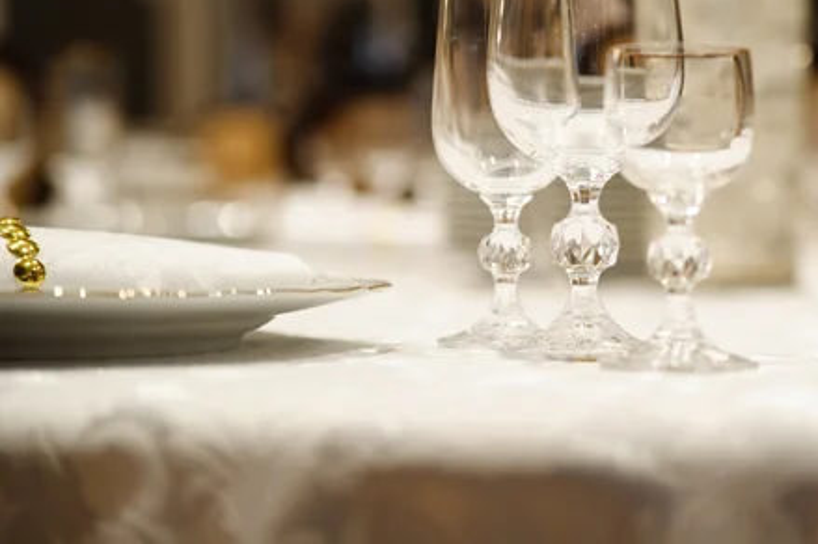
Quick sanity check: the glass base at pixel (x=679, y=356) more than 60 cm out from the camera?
yes
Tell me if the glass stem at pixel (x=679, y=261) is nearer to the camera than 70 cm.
no
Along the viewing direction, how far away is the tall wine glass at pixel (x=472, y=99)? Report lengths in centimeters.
98.3 cm
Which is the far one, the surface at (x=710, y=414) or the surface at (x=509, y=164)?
the surface at (x=509, y=164)
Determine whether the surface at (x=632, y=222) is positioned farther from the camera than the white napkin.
yes
